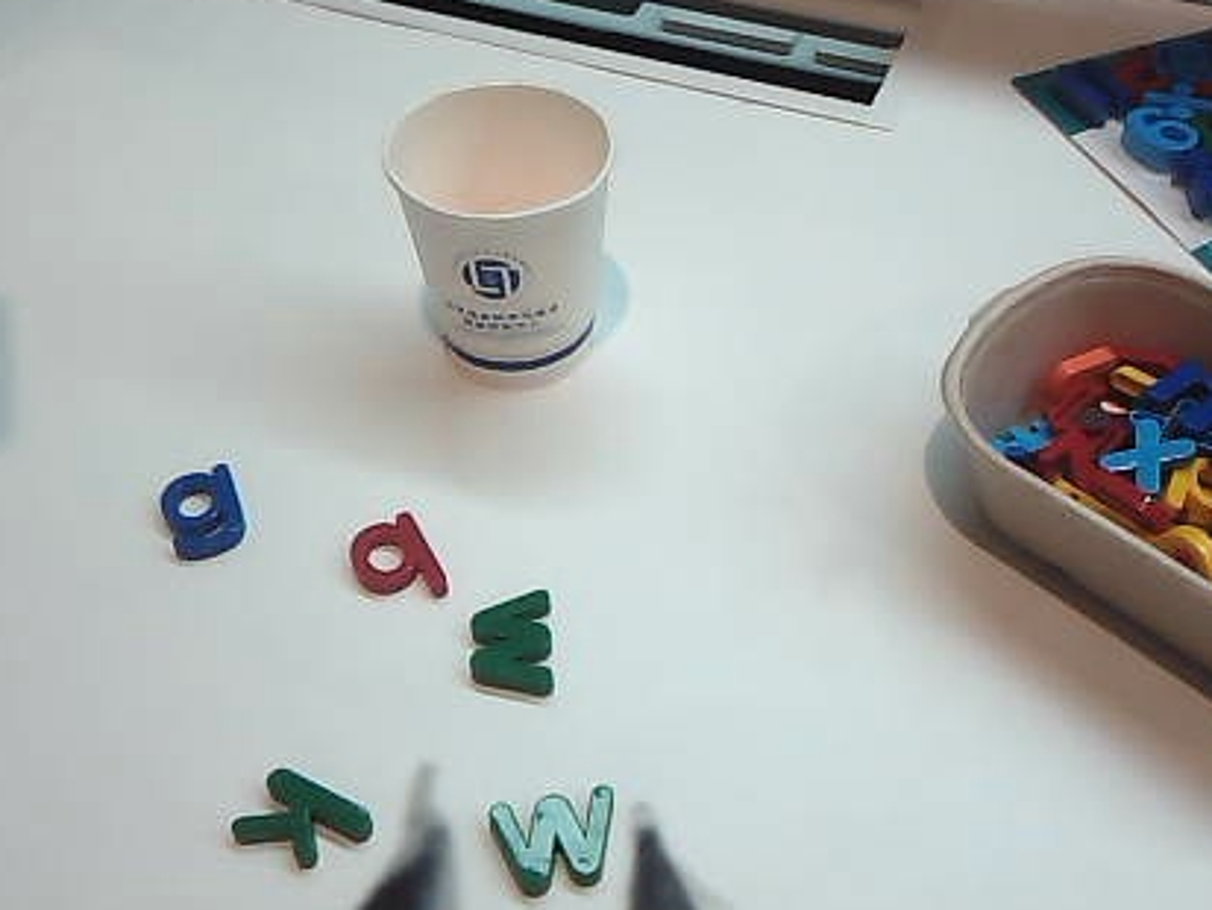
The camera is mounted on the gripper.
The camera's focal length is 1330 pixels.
- the paper cup at pixel (494,168) - width: 0.059 meters.
